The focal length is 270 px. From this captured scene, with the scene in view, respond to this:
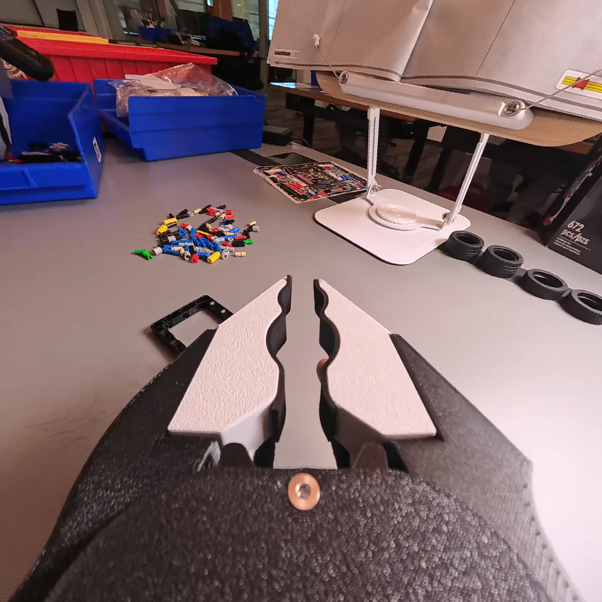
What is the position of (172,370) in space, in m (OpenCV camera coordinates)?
(-0.038, 0.021, 0.080)

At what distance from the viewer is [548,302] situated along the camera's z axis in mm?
299

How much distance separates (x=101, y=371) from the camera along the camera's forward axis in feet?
0.66

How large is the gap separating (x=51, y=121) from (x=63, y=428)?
62.8 centimetres

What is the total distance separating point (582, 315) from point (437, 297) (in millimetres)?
151

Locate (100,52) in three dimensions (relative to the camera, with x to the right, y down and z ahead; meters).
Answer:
(-0.418, -0.519, 0.575)

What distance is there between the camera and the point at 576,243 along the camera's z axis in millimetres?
365

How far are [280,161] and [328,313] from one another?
0.58 m

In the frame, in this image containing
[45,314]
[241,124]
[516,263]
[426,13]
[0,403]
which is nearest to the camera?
[0,403]

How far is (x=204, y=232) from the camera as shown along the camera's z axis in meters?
0.34

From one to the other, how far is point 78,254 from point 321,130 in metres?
3.35

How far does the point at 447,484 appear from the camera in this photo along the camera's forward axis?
5.3 cm

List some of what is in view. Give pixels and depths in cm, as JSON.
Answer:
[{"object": "stand", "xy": [393, 227], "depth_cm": 39.3}, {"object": "bench", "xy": [477, 358], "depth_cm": 23.2}, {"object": "instructions", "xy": [469, 28], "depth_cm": 24.2}]

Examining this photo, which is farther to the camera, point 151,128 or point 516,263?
point 151,128

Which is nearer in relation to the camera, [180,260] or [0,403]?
[0,403]

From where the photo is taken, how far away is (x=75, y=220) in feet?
1.15

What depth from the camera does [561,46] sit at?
8.29 inches

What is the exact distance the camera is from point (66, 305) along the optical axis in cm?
24.4
